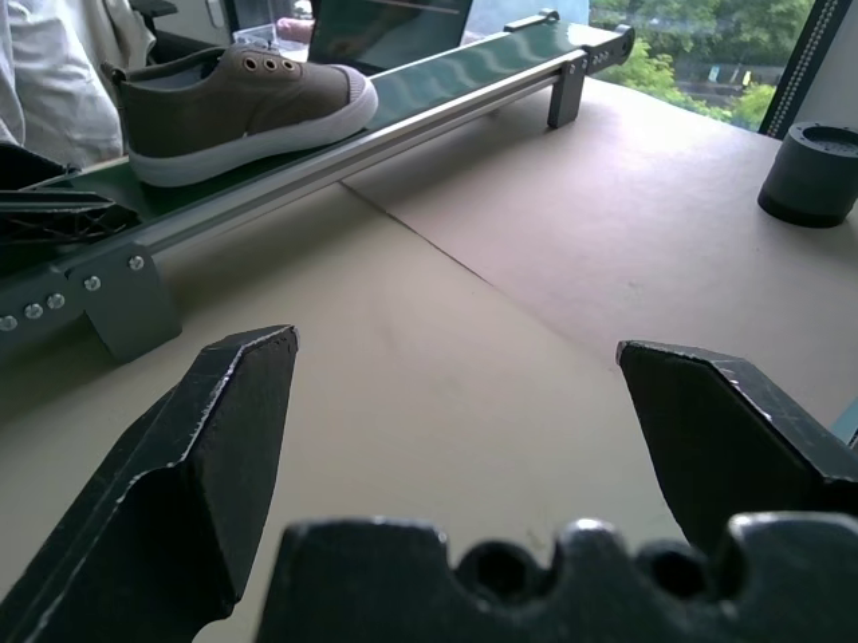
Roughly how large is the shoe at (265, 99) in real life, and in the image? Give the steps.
True size ≈ 13.9 cm
Endpoints: (126, 135), (361, 75)
Size in the image = √((361 − 126)² + (135 − 75)²) = 243 px
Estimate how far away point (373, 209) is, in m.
0.39
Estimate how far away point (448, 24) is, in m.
0.67
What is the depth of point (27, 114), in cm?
74.2
